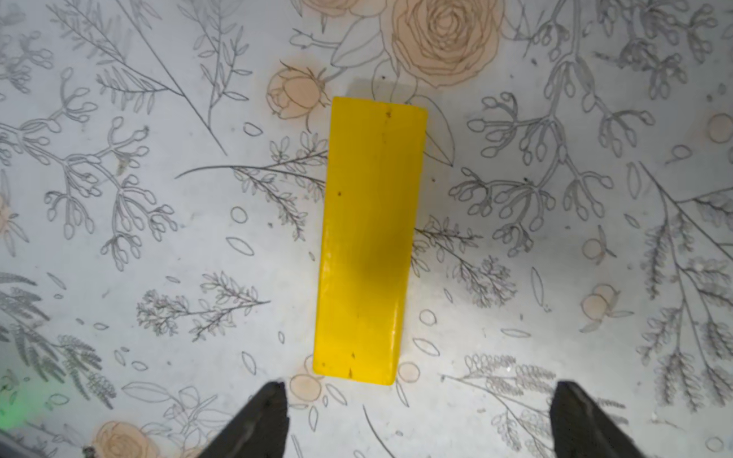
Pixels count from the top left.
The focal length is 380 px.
In the actual world, point (561, 208) is how far from point (423, 121)? Answer: Approx. 5.7 centimetres.
What depth does the camera see point (561, 208) at? Answer: Approx. 12.4 centimetres.
How far is point (418, 128) from where the picture was taken? Answer: Approx. 11.5 centimetres.
how far is it point (134, 400) to point (684, 82) Answer: Approx. 23.8 centimetres.
Could you work out the distance between point (234, 124) and point (208, 97)? Answer: Approx. 1.2 centimetres.
how far away is point (208, 97) from the camera in this shot Answer: Approx. 14.1 centimetres.
